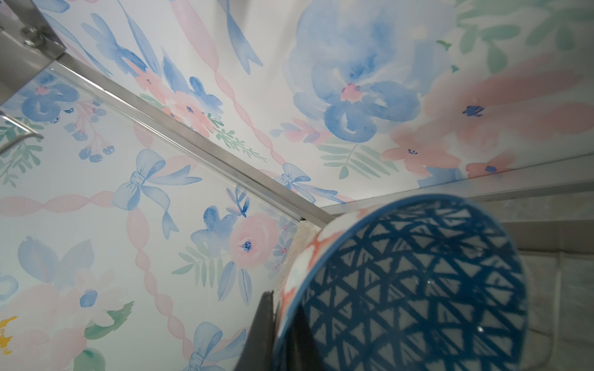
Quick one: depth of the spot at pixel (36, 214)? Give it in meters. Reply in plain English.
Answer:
The depth of the spot at pixel (36, 214) is 0.412 m.
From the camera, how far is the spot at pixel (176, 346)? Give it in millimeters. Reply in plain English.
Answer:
The spot at pixel (176, 346) sits 457 mm from the camera.
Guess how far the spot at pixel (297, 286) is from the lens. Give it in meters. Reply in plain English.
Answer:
Looking through the camera, the spot at pixel (297, 286) is about 0.071 m away.
